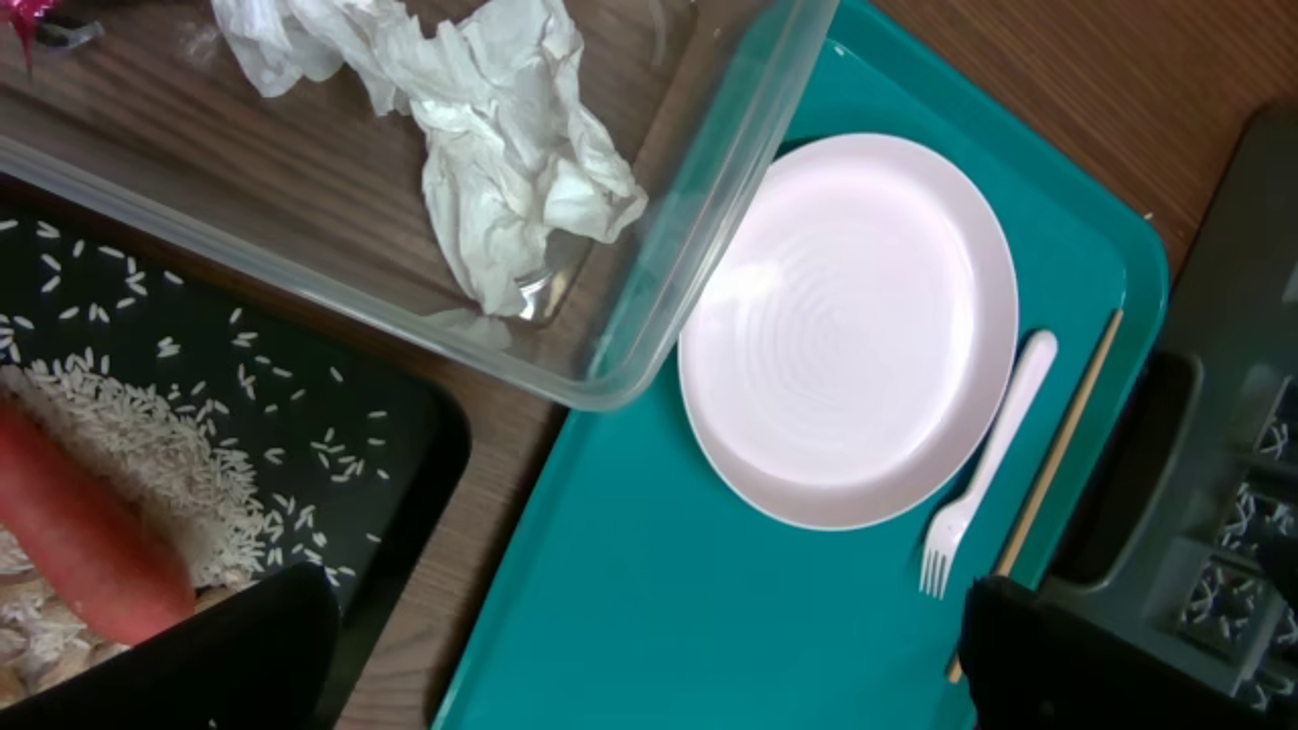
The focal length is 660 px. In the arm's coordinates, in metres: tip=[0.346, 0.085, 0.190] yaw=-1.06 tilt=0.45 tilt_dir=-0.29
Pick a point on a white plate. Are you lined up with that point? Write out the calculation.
White plate: at (848, 335)
Going straight down, the gripper lands at: (496, 378)
Error right in the picture ≈ 0.171 m
Error up in the picture ≈ 0.015 m
Picture right, in the arm's axes = (cos(yaw), sin(yaw)) = (cos(-1.06), sin(-1.06)) = (0.489, -0.872)
Picture up, in the arm's axes = (-sin(yaw), cos(yaw)) = (0.872, 0.489)
Move = error right × picture right + error up × picture up = 0.171 × (0.489, -0.872) + 0.015 × (0.872, 0.489) = (0.097, -0.142) m
New position = tip + move = (0.346, 0.085) + (0.097, -0.142) = (0.443, -0.057) m
Length of the move = √(0.097² + (-0.142)²) = 0.172 m
Lined up (within 0.02 m)? 0.172 ≥ 0.02, so no
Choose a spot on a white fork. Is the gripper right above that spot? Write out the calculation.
White fork: at (954, 518)
Going straight down, the gripper lands at: (496, 378)
Error right in the picture ≈ 0.245 m
Error up in the picture ≈ -0.087 m
Picture right, in the arm's axes = (cos(yaw), sin(yaw)) = (cos(-1.06), sin(-1.06)) = (0.489, -0.872)
Picture up, in the arm's axes = (-sin(yaw), cos(yaw)) = (0.872, 0.489)
Move = error right × picture right + error up × picture up = 0.245 × (0.489, -0.872) + (-0.087) × (0.872, 0.489) = (0.044, -0.256) m
New position = tip + move = (0.346, 0.085) + (0.044, -0.256) = (0.390, -0.171) m
Length of the move = √(0.044² + (-0.256)²) = 0.260 m
Lined up (within 0.02 m)? 0.260 ≥ 0.02, so no
